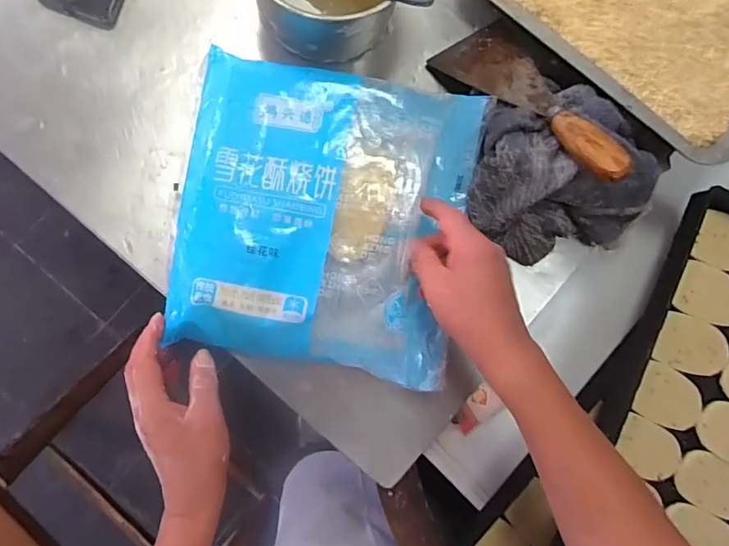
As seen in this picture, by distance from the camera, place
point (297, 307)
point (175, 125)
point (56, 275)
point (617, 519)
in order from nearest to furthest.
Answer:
point (617, 519) < point (297, 307) < point (175, 125) < point (56, 275)

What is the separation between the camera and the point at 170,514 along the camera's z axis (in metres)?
0.390

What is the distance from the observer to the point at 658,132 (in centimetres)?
49.6

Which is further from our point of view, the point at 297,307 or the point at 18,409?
the point at 18,409

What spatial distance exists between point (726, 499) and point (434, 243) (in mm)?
451

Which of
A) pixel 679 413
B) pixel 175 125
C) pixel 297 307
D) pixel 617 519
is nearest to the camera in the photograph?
pixel 617 519

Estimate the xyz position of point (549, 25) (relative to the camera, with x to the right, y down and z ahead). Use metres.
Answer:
(0.184, -0.247, 0.502)

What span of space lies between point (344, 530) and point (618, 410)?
0.435 m

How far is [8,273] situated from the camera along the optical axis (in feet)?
4.230

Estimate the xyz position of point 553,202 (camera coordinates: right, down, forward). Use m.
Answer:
(0.183, -0.069, 0.488)

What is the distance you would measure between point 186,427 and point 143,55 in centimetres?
35.4

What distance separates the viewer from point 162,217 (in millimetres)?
471

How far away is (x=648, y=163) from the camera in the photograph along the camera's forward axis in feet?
1.600

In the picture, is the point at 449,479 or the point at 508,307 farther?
the point at 449,479

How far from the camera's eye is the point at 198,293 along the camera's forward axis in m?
0.421

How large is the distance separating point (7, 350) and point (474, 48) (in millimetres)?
1419

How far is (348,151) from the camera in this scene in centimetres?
44.6

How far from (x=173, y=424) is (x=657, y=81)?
0.569 m

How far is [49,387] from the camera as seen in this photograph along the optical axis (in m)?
1.369

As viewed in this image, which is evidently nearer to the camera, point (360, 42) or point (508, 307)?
point (508, 307)

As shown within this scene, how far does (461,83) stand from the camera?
500 millimetres

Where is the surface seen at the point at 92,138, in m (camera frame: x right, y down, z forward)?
(-0.263, -0.130, 0.465)

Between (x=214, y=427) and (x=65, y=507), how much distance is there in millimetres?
1378
